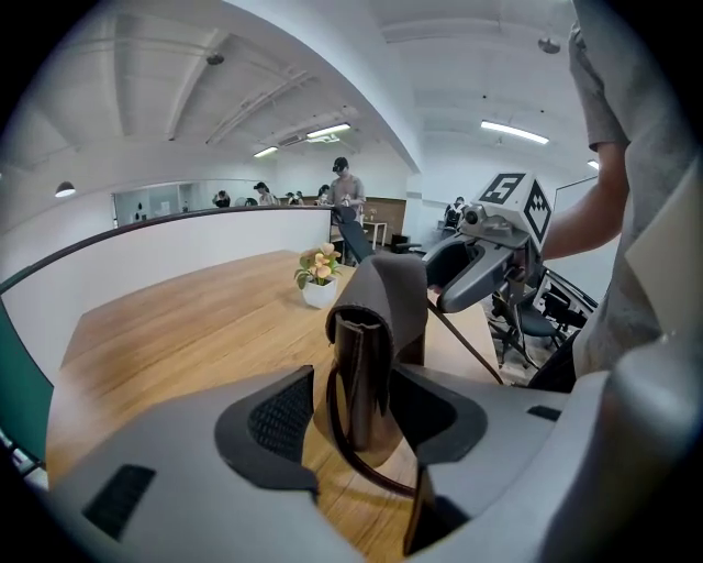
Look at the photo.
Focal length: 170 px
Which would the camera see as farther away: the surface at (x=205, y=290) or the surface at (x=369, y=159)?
The surface at (x=369, y=159).

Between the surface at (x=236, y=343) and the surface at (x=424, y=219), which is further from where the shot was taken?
The surface at (x=424, y=219).

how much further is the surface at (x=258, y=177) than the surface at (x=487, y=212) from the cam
About 15.1 ft.

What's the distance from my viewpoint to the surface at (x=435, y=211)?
About 12.1 ft.

